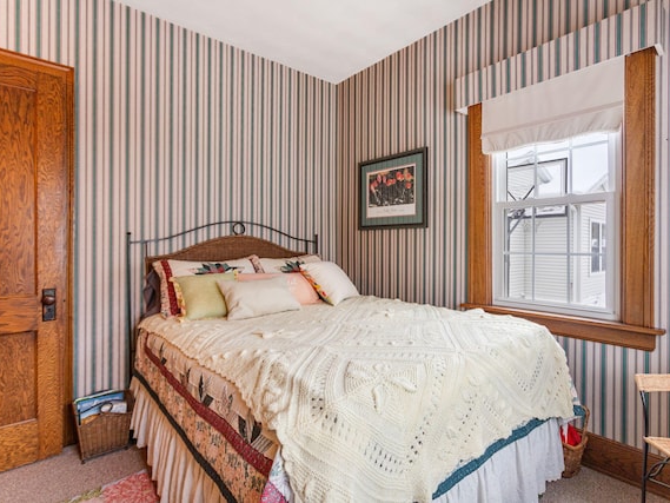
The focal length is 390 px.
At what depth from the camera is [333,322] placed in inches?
81.6

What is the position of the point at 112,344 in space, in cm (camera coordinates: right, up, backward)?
(-143, -60, -256)

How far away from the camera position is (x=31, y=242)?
2260 millimetres

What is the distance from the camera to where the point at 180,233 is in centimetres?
284

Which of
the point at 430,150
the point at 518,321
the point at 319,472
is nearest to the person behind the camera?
the point at 319,472

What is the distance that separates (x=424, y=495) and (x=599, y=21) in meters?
2.38

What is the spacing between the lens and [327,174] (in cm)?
369

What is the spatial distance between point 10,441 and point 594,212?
11.4ft

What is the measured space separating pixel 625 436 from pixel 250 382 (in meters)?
1.99

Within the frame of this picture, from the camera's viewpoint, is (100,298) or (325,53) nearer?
(100,298)

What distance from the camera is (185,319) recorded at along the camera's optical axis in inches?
87.1

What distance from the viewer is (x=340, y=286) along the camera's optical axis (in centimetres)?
283

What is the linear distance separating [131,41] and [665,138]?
125 inches

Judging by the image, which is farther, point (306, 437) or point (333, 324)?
point (333, 324)

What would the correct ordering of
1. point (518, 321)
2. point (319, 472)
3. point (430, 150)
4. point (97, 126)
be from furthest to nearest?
point (430, 150) → point (97, 126) → point (518, 321) → point (319, 472)

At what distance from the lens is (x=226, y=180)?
120 inches

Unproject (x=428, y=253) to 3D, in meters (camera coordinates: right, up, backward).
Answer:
(0.72, -0.02, -2.97)

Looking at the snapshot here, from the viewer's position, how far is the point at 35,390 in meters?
2.28

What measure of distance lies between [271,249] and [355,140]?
1.27 metres

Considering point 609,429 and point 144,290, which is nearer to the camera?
point 609,429

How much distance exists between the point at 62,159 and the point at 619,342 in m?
3.26

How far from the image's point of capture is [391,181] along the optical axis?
3227 mm

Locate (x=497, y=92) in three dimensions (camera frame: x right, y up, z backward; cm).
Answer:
(103, 100, -244)
